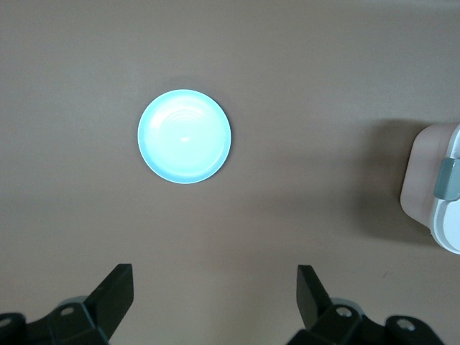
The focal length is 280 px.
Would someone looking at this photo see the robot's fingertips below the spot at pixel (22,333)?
no
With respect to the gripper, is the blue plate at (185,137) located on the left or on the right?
left
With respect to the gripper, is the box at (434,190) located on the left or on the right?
right
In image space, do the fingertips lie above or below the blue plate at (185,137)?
below
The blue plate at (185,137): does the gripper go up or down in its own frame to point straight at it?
up
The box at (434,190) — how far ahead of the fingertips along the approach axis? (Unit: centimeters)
27.7
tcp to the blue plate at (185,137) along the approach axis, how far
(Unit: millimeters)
412
